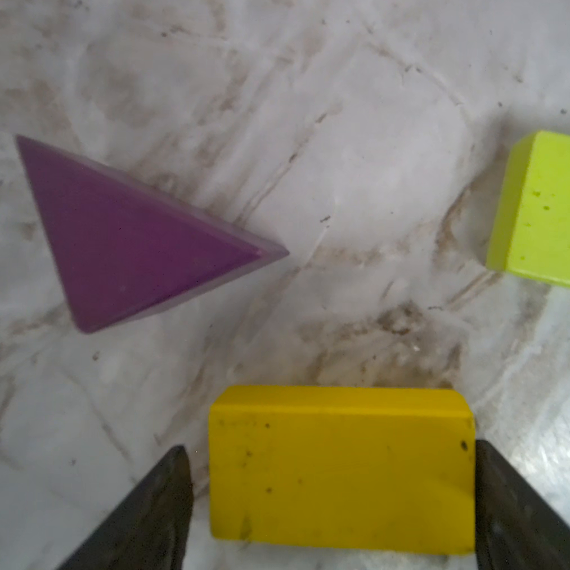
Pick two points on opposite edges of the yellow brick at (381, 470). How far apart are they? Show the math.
Actual span ≈ 5.7 cm
Edges: (210, 467), (474, 472)
Apparent span = √((474 - 210)² + (472 - 467)²) = 264 px
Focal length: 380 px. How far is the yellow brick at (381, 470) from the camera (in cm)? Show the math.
Distance = focal length × actual span / apparent span = 380 × 5.7 / 264 = 8.2 cm
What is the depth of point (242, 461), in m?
0.084
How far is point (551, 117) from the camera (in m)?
0.095
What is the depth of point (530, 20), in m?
0.096
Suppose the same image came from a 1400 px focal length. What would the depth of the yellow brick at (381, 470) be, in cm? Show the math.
Distance = focal length × actual span / apparent span = 1400 × 5.7 / 264 = 30.2 cm
